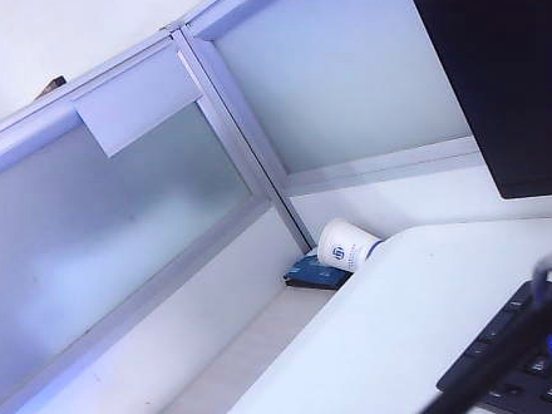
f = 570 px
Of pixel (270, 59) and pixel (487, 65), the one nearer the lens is pixel (487, 65).
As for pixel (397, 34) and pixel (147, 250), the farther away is pixel (147, 250).
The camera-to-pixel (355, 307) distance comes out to 0.667m.
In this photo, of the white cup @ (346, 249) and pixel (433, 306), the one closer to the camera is pixel (433, 306).
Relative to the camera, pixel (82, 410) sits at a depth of 0.741m.
